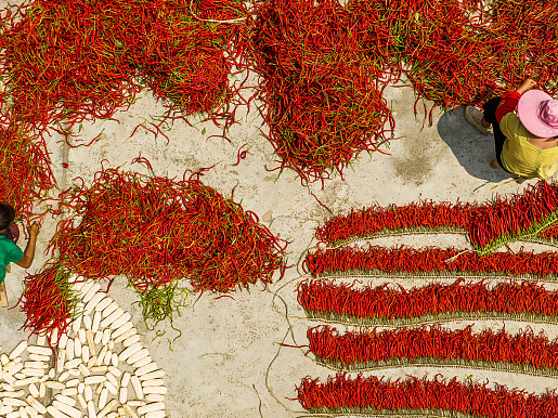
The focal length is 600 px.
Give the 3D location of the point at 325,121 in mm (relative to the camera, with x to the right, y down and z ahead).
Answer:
(412, -784, 5457)

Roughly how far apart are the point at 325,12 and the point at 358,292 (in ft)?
8.65

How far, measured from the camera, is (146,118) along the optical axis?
18.5 feet

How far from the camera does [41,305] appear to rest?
5285 mm

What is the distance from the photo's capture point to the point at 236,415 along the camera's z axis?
542 cm

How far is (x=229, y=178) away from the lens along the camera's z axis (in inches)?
221

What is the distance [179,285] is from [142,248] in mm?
489

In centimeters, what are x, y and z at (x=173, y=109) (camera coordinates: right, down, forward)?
(-101, -94, 565)

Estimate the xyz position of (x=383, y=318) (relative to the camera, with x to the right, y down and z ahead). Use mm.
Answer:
(950, 1019, 5538)

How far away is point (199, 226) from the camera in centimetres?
541

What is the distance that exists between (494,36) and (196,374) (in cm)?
419

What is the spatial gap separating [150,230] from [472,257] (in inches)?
118

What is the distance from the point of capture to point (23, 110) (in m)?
5.48

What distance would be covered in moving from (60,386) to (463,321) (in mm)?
3764

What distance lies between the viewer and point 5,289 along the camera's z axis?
17.5 ft

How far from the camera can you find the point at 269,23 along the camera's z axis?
5634mm

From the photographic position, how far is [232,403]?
213 inches

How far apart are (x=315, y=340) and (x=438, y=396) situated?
4.01 ft
